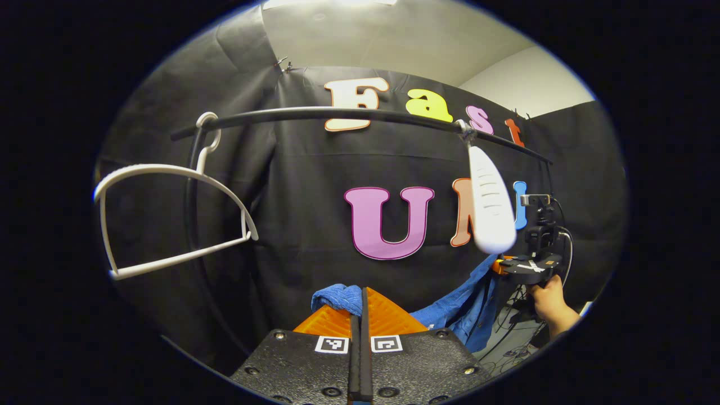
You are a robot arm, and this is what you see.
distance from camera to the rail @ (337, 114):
182 mm
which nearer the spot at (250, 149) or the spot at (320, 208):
the spot at (250, 149)
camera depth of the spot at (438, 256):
634 mm
